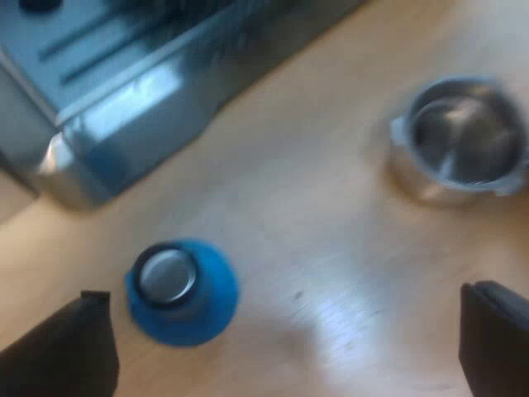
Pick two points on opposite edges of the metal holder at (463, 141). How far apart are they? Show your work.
True size ≈ 6.2 cm
Edge pixels: (456, 78), (456, 205)
Apparent size = 205 - 78 = 127 px
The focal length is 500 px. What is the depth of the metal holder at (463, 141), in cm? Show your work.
Depth = focal length * true size / apparent size = 500 * 6.2 / 127 = 24.4 cm
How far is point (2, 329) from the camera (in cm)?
22.7
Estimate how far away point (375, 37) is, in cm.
29.0
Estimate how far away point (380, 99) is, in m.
0.278
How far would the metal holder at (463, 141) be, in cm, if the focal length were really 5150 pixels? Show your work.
Depth = focal length * true size / apparent size = 5150 * 6.2 / 127 = 251.4 cm
